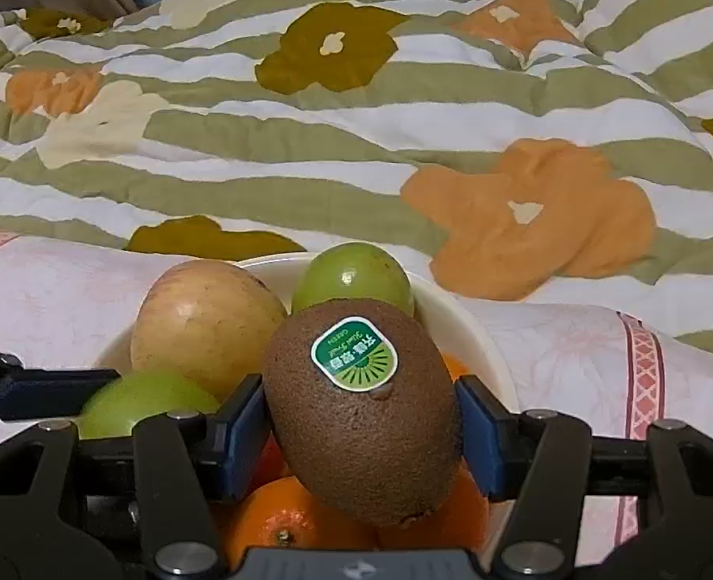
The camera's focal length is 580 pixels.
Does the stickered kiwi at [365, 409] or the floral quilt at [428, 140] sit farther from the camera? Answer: The floral quilt.
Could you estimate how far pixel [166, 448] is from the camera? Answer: 8.7 cm.
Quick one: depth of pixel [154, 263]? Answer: 38.0 cm.
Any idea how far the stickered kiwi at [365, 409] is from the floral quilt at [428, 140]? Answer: 64.1 cm.
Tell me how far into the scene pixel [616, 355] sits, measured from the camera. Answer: 26.5 cm.
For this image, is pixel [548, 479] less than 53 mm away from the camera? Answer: No.
